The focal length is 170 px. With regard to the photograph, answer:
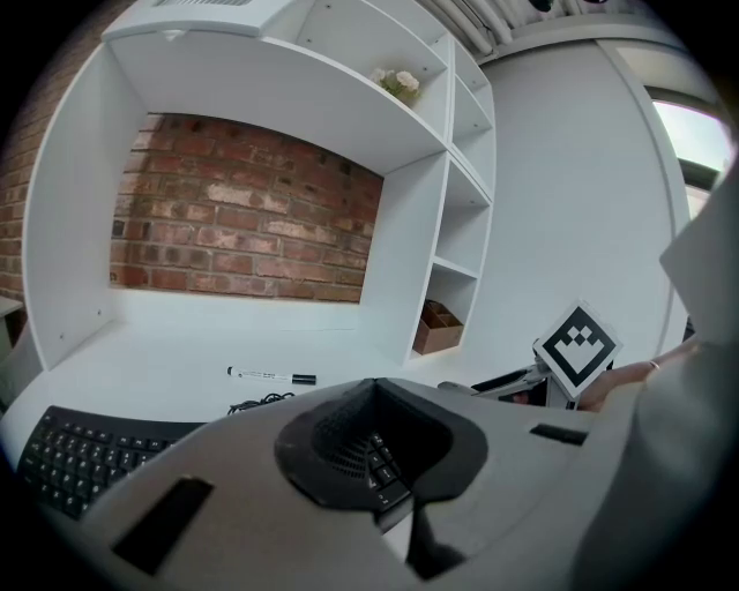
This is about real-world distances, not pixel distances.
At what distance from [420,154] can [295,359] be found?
0.545 m

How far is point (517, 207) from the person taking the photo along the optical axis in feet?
1.402

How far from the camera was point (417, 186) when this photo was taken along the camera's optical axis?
0.381 m

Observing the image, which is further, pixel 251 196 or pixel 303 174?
pixel 303 174

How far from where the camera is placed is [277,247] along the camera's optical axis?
449mm

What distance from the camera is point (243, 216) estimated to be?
0.377 meters

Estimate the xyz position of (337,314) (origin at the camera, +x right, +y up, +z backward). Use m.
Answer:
(-0.100, -0.062, -0.517)

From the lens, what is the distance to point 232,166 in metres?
0.323

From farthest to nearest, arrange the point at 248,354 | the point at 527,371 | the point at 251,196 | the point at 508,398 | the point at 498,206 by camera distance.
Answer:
the point at 498,206, the point at 251,196, the point at 248,354, the point at 527,371, the point at 508,398

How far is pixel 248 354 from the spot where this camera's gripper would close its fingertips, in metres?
0.313

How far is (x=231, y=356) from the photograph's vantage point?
0.877 feet

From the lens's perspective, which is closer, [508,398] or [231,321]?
[508,398]

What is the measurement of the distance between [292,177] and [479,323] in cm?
73.0

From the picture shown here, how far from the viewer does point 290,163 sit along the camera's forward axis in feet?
1.319

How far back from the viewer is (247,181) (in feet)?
1.171

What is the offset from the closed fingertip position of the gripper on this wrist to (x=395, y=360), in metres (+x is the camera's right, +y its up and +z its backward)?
(0.050, -0.106, -0.287)

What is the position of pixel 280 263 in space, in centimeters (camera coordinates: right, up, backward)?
(-26.0, 8.7, -46.3)

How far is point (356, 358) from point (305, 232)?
37.9cm

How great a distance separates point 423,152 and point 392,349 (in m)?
0.484

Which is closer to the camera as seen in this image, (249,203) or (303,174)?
(249,203)

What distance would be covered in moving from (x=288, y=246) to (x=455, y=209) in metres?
0.582

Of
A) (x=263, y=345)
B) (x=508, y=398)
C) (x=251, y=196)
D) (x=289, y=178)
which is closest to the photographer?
(x=508, y=398)

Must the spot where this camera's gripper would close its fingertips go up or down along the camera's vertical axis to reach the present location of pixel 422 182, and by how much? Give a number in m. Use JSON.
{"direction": "up", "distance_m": 0.320}

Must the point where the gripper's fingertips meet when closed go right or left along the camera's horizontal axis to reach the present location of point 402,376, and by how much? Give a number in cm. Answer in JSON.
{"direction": "right", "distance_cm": 5.7}

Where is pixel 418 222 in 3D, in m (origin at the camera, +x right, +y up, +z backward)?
(0.108, 0.164, -0.375)

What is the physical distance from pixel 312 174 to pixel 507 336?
2.508 feet

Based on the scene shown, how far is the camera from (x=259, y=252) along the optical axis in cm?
42.4
